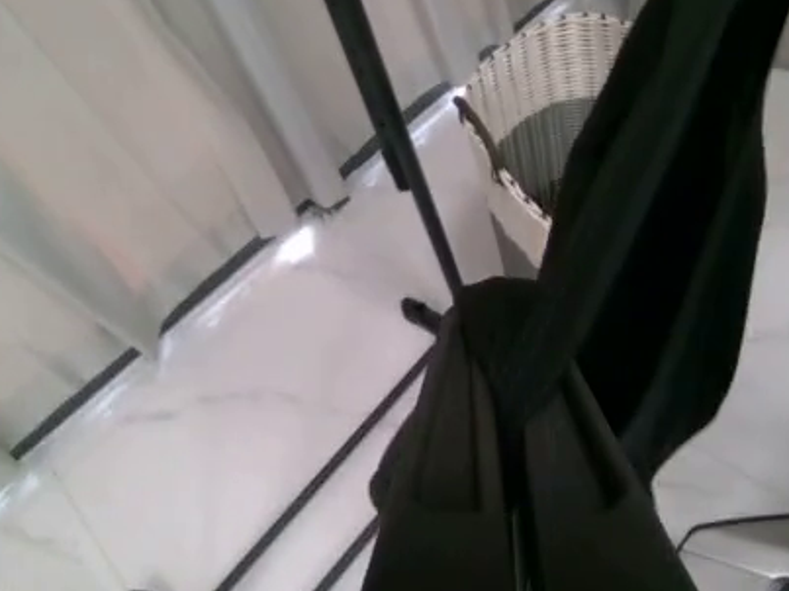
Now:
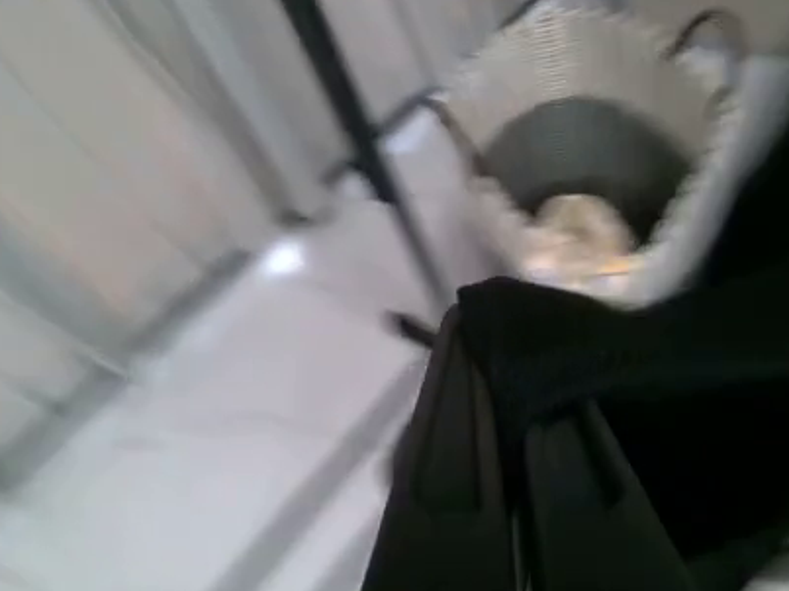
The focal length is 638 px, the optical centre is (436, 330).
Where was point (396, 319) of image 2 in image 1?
[410, 306]
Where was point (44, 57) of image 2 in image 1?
[84, 48]
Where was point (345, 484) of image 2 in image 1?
[355, 457]
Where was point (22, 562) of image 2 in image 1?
[51, 528]
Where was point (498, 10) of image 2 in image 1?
[512, 11]
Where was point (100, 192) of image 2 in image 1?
[131, 178]
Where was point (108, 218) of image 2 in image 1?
[138, 202]
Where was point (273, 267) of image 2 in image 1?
[293, 253]
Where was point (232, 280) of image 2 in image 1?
[254, 266]
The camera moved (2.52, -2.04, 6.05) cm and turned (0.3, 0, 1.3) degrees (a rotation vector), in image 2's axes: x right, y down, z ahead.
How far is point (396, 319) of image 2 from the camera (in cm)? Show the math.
In image 1: (410, 306)
Lens distortion: small
Corrected for the turn = (410, 306) rotated by (-0.3, 0, -1.3) degrees = (410, 310)
Parallax in x = 410 - 396 = 14 px
Pixels from centre = 410 - 436 = -26 px
Depth = (focal length * move right - pixels from centre * move ahead) / parallax = (638 * 2.52 - (-26) * 6.05) / 14 = (1607.76 - (-157.3)) / 14 = 1765.06 / 14 = 126.1 cm
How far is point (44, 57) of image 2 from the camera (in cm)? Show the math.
In image 1: (84, 48)
Lens distortion: small
Corrected for the turn = (84, 48) rotated by (-0.3, 0, -1.3) degrees = (79, 60)
Parallax in x = 79 - 44 = 35 px
Pixels from centre = 79 - 436 = -357 px
Depth = (focal length * move right - pixels from centre * move ahead) / parallax = (638 * 2.52 - (-357) * 6.05) / 35 = (1607.76 - (-2159.85)) / 35 = 3767.61 / 35 = 107.6 cm
